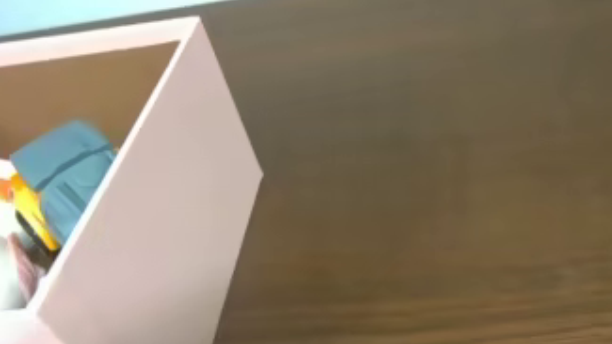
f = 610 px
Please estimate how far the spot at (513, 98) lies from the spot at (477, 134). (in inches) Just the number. 1.7
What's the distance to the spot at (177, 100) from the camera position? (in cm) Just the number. 28.8
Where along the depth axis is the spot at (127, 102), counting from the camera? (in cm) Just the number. 36.4
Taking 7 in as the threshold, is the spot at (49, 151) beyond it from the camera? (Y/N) Y
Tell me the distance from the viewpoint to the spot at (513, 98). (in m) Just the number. 0.389
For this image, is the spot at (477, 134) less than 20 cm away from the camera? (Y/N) N
